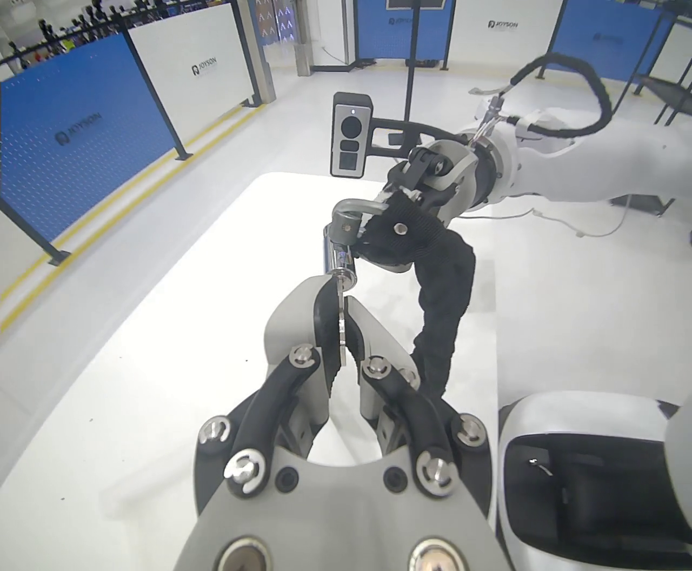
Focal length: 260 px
how far away is the silver lock at <343, 238> from the camera in this shot -> 0.15 m
Which is closer: the surface at <525, 327>, the flat metal key at <341, 319>? -> The flat metal key at <341, 319>
For this image, determine the depth of the surface at <184, 206>. -> 2.14 m
